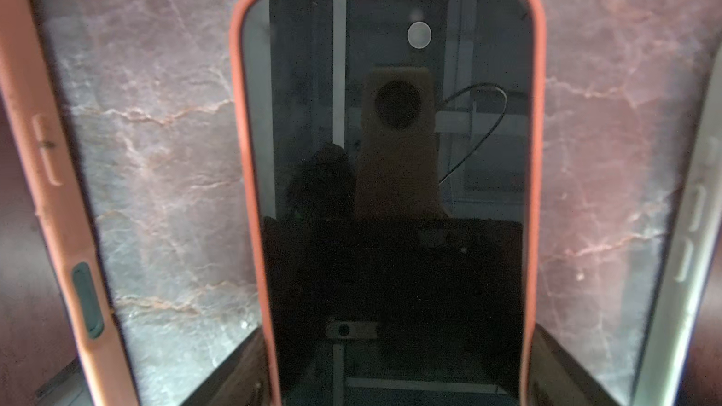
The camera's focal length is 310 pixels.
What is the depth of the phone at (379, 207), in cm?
8.0
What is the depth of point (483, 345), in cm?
8.6
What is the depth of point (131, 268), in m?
0.094
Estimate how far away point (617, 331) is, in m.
0.096
